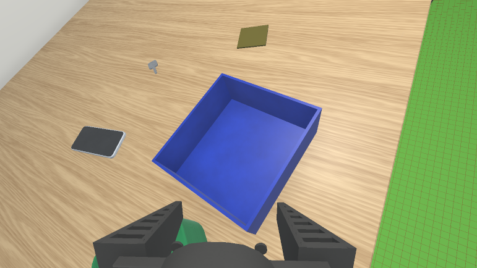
Which is closer to the end-of-arm tool, the surface at [308, 158] or the surface at [152, 190]? Return JSON. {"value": "surface at [308, 158]"}
In end-effector terms, how much left/right and up/down until the tool tip points at the surface at [311, 213] in cm? Return JSON. Count right and down as positive. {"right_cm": 11.8, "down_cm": 10.3}
How distant is the bin at pixel [240, 148] from the gripper fingertips in cm? Return JSON. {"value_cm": 25.2}
Tell me how much farther the gripper must advance to line up with the surface at [311, 213]. (Unit: cm) Return JSON. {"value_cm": 15.4}
